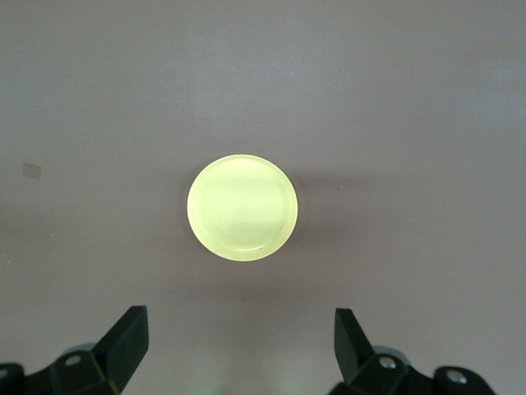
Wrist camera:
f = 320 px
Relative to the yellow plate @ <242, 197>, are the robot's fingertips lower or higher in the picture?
Lower.
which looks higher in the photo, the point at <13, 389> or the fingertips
The fingertips.
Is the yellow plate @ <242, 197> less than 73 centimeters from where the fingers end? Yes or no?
Yes.
